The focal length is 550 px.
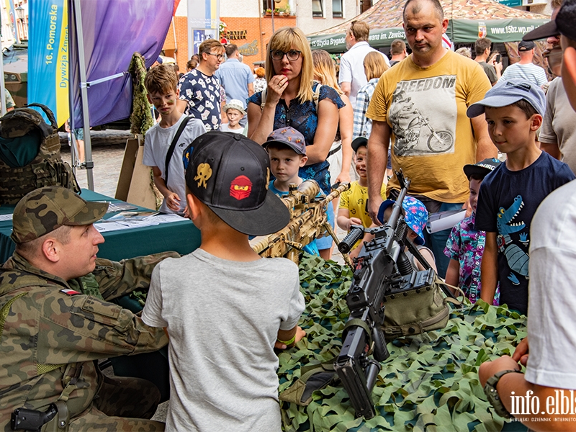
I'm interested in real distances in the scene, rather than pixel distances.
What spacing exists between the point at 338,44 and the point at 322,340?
49.9 feet

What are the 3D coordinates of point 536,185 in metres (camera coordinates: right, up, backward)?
(1.14, 0.14, -2.50)

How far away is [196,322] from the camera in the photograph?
1.75m

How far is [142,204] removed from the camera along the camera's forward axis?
5.11 meters

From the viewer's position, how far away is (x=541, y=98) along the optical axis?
265 centimetres

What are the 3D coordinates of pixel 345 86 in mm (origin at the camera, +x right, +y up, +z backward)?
(801, 1796, -7582)

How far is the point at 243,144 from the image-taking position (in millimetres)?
1841

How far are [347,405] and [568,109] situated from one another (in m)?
2.29

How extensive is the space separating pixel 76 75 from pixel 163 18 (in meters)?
1.17

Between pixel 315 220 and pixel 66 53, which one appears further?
pixel 66 53

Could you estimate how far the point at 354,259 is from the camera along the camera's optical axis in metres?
2.30

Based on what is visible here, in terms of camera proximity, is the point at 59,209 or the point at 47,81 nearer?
the point at 59,209

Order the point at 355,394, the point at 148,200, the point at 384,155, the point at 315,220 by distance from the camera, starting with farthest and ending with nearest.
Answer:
the point at 148,200 → the point at 384,155 → the point at 315,220 → the point at 355,394

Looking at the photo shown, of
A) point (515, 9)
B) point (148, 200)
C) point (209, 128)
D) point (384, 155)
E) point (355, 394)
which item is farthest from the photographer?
point (515, 9)

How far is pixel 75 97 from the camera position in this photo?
5.94 meters

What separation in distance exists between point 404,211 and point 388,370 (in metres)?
0.95

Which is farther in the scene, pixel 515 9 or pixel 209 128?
pixel 515 9

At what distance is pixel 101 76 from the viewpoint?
5.95 meters

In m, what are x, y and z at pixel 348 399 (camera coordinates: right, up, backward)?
(0.21, -0.64, -1.90)

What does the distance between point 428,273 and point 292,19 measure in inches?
1249

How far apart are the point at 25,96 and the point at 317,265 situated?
1195 cm

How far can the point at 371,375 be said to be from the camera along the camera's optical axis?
182 centimetres

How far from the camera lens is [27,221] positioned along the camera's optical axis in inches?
86.2
